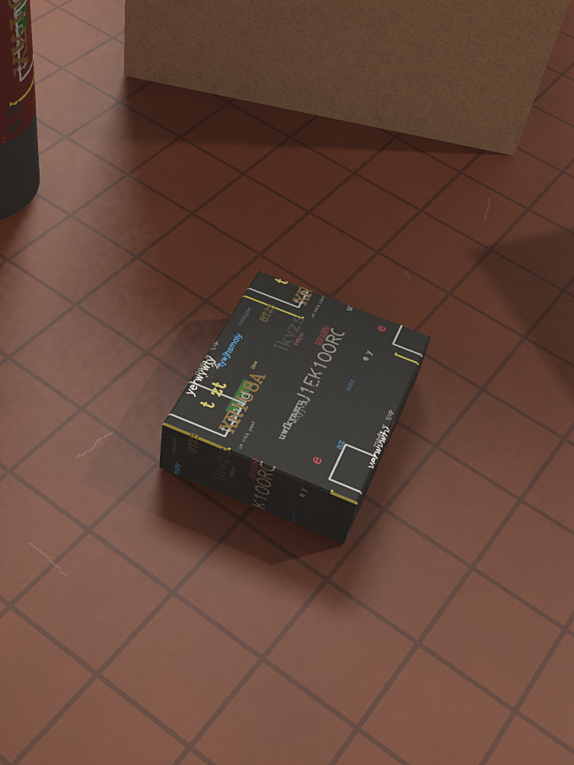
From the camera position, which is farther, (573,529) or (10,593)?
(573,529)

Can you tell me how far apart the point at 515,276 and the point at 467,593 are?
0.548ft

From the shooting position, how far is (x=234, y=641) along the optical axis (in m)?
0.366

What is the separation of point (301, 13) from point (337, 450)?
0.232 m

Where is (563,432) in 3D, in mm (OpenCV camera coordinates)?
(111, 20, 441)

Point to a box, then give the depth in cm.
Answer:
(294, 406), 39.7 cm

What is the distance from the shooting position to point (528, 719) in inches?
14.23

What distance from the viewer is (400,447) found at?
1.397ft

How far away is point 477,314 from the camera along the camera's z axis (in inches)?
18.79

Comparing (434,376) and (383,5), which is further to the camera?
(383,5)

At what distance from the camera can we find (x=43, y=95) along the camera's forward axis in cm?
53.4

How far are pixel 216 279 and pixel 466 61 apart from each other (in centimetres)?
16.3

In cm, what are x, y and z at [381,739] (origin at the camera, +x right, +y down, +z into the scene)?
(3.0, 11.4, 35.1)

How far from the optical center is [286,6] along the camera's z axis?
50.9 centimetres

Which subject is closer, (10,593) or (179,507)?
(10,593)

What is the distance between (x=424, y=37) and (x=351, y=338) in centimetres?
17.3

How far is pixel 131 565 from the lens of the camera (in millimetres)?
379

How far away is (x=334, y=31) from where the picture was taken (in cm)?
51.5
